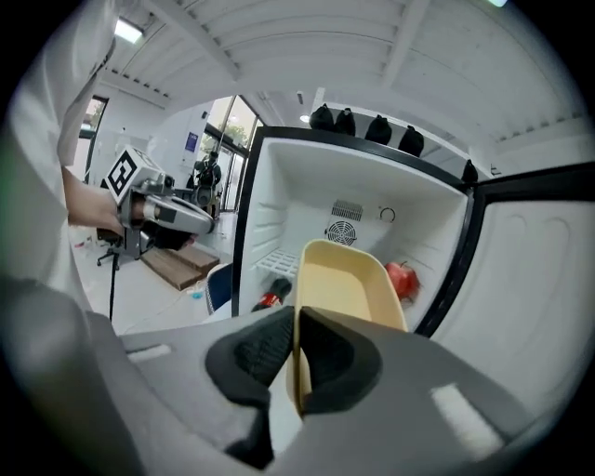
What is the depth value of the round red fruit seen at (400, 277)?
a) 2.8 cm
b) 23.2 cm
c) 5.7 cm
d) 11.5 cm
b) 23.2 cm
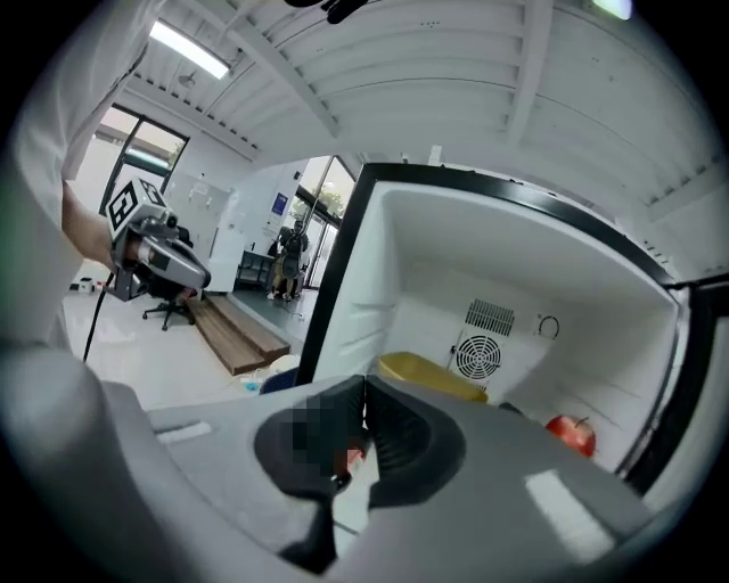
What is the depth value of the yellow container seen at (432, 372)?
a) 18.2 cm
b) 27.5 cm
b) 27.5 cm
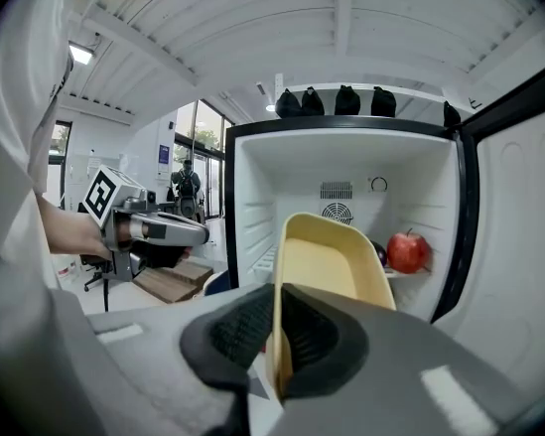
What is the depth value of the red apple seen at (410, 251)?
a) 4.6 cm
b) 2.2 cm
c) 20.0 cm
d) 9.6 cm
c) 20.0 cm
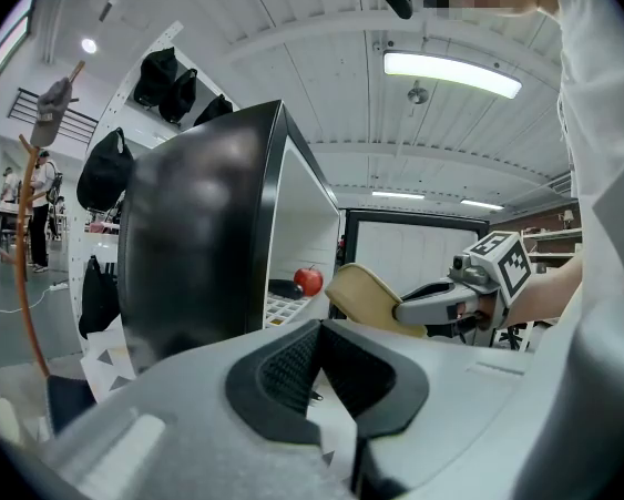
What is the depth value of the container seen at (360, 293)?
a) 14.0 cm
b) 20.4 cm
b) 20.4 cm
